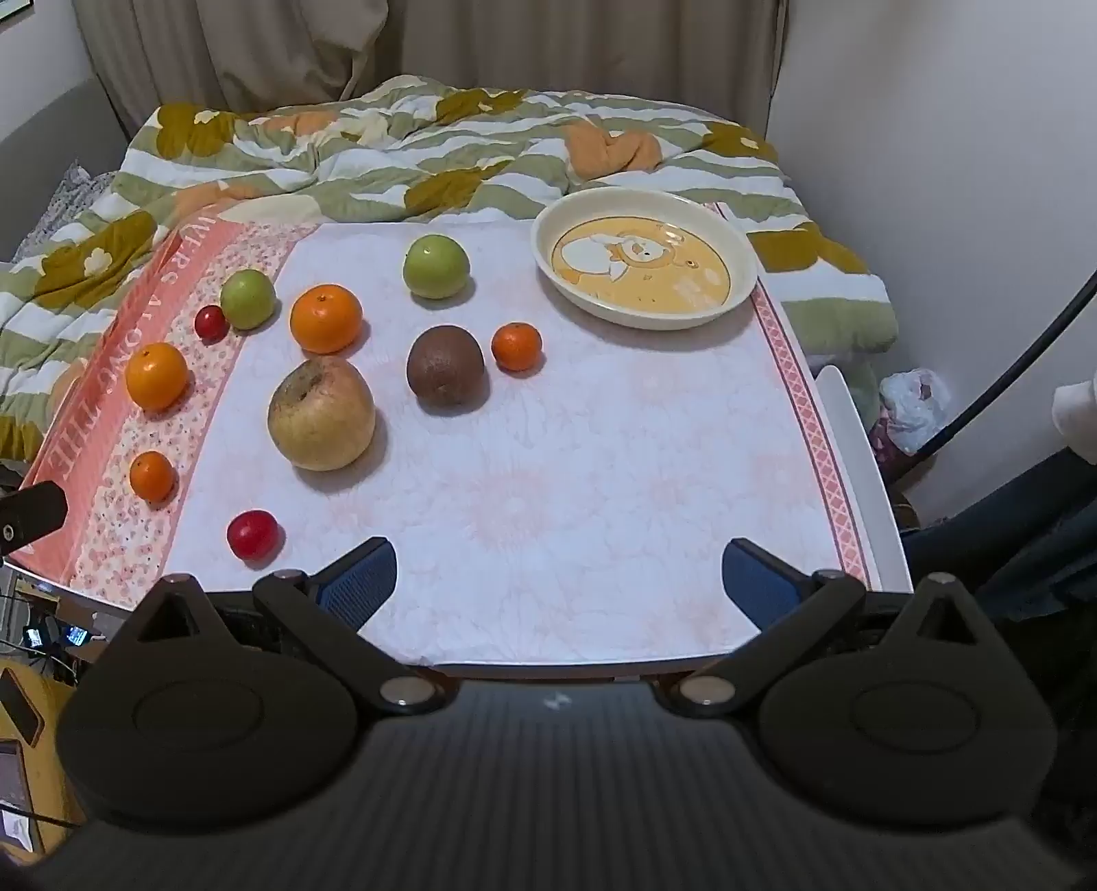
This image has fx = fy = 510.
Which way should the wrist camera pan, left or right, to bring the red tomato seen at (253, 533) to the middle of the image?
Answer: Left.
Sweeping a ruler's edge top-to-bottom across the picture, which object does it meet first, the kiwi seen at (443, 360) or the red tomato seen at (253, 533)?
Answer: The kiwi.
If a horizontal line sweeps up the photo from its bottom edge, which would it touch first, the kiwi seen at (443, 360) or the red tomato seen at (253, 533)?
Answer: The red tomato.
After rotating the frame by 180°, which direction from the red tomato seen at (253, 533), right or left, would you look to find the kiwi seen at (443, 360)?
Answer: Left.
